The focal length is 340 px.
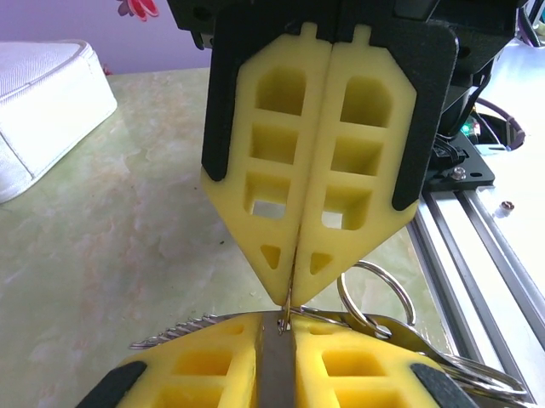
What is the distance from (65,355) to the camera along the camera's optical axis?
0.746 feet

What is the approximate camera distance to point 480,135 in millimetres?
383

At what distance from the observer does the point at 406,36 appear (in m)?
0.070

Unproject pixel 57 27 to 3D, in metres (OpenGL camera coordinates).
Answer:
(-0.398, 0.326, -0.613)

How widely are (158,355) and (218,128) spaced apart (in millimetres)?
50

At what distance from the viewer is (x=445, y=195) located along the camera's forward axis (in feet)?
1.034

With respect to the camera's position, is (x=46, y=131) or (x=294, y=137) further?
(x=46, y=131)

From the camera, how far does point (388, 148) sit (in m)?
0.074

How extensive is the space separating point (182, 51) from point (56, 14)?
0.227 metres

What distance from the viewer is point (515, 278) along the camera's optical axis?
246 millimetres

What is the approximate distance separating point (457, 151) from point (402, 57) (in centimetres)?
29.6

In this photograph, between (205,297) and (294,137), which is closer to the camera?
(294,137)

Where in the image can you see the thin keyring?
(289, 297)

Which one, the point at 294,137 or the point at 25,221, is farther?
the point at 25,221

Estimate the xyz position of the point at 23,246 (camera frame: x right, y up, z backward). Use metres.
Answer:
(-0.231, -0.040, -0.307)

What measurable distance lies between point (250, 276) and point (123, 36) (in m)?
0.577

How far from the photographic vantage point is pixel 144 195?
1.140ft

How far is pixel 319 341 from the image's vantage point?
73 mm
